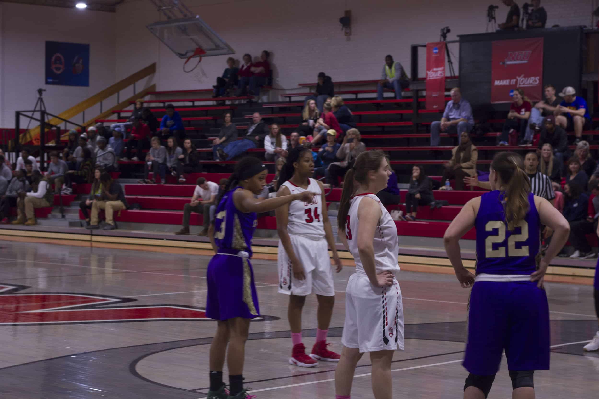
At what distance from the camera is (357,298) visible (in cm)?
431

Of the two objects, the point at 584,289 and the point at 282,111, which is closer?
the point at 584,289

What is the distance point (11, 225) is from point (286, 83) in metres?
10.1

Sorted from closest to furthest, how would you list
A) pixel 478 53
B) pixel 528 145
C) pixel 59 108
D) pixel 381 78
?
1. pixel 528 145
2. pixel 478 53
3. pixel 381 78
4. pixel 59 108

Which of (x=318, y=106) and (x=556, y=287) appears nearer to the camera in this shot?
(x=556, y=287)

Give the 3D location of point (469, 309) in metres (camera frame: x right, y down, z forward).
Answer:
(0.84, 0.54, 4.02)

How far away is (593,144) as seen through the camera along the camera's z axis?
15.6 meters

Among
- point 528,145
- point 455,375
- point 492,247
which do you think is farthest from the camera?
point 528,145

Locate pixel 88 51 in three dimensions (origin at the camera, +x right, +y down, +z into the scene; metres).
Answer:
(-7.74, -5.42, 29.77)

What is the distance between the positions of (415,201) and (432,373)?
9089mm

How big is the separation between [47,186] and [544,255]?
17.8 metres

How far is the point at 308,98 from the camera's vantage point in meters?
21.3

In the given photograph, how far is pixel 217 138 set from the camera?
20156 millimetres

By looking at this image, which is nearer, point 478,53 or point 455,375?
point 455,375

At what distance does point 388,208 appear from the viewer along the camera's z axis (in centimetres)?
1482

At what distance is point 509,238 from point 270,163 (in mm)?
14120

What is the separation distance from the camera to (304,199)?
493cm

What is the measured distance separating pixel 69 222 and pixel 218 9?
1098 centimetres

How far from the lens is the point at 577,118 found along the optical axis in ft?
48.8

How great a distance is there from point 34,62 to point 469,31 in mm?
15440

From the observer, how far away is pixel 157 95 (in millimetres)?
28703

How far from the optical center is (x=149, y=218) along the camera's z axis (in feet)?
59.8

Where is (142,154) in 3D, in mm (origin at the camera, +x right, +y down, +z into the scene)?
(-4242, -1220, 22016)
